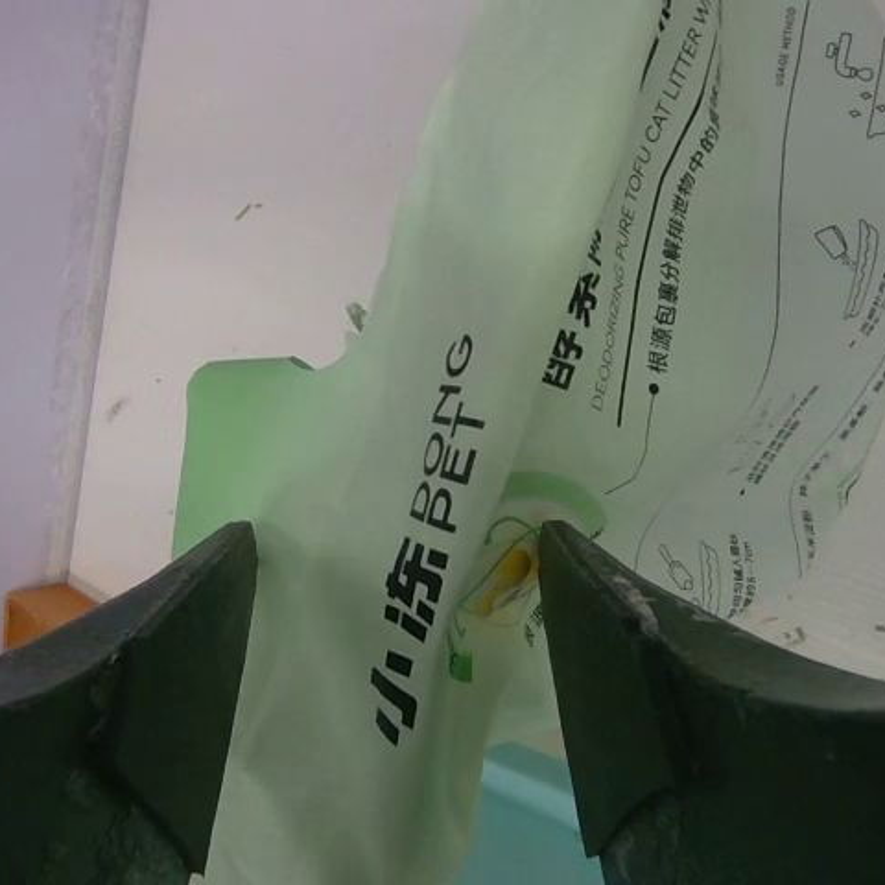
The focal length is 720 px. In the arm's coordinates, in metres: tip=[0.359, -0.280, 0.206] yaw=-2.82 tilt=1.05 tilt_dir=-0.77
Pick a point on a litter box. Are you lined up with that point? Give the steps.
Litter box: pixel (533, 815)
Where the gripper would land if it went straight down: (394, 534)
Gap right in the image ≈ -0.019 m, ignoring height (the point only appears right of the landing spot because of the viewpoint)
Gap up in the image ≈ -0.103 m
Image right, in the arm's axes = (cos(yaw), sin(yaw)) = (cos(-2.82), sin(-2.82)) = (-0.949, -0.316)
Image up, in the arm's axes = (-sin(yaw), cos(yaw)) = (0.316, -0.949)
Move = gap right · image right + gap up · image up = -0.019 · (-0.949, -0.316) + (-0.103) · (0.316, -0.949) = (-0.015, 0.104) m
Goal = tip + move = (0.359, -0.280) + (-0.015, 0.104) = (0.344, -0.176) m
Length of the move = √((-0.015)² + 0.104²) = 0.105 m
Lined up (within 0.02 m)? 0.105 ≥ 0.02, so no
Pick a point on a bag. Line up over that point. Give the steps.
Bag: pixel (544, 369)
Where the gripper would land if it went straight down: (394, 534)
Gap right in the image ≈ 0.042 m
Gap up in the image ≈ 0.030 m
Image right, in the arm's axes = (cos(yaw), sin(yaw)) = (cos(-2.82), sin(-2.82)) = (-0.949, -0.316)
Image up, in the arm's axes = (-sin(yaw), cos(yaw)) = (0.316, -0.949)
Move = gap right · image right + gap up · image up = 0.042 · (-0.949, -0.316) + 0.030 · (0.316, -0.949) = (-0.030, -0.042) m
Goal = tip + move = (0.359, -0.280) + (-0.030, -0.042) = (0.329, -0.322) m
Length of the move = √((-0.030)² + (-0.042)²) = 0.052 m
Lined up already (within 0.02 m)? 0.052 ≥ 0.02, so no
